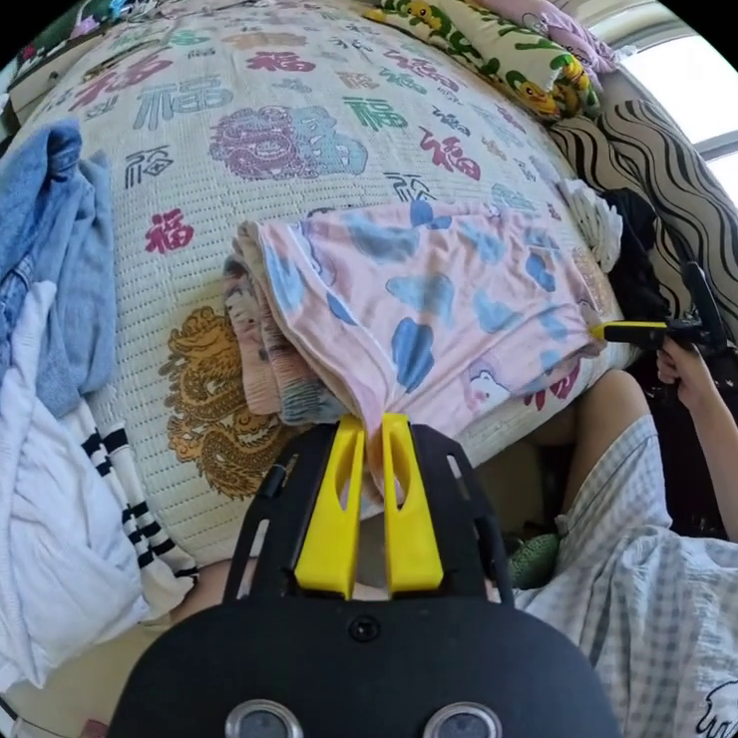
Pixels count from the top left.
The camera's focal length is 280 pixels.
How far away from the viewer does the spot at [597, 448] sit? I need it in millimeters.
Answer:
344 millimeters
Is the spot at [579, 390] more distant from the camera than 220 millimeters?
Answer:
yes
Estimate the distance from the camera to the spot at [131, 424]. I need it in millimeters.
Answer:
156 millimeters
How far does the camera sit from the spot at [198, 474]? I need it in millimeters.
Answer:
167 millimeters
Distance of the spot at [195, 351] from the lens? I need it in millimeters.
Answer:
187 millimeters
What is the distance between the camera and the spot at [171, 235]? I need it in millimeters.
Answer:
191 millimeters
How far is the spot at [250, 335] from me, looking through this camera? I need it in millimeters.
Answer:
187 millimeters
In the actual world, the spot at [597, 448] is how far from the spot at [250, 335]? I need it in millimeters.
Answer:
495 millimeters
